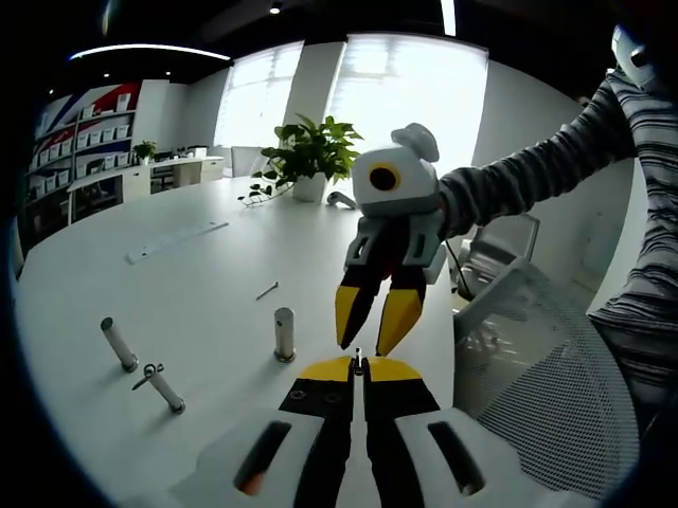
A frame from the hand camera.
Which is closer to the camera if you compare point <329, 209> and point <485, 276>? point <329, 209>
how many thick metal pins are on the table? There are three thick metal pins on the table.
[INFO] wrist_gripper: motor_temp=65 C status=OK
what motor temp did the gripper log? The log shows a motor temp of 65 C.
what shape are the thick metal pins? They're cylindrical.
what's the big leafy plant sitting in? a white pot
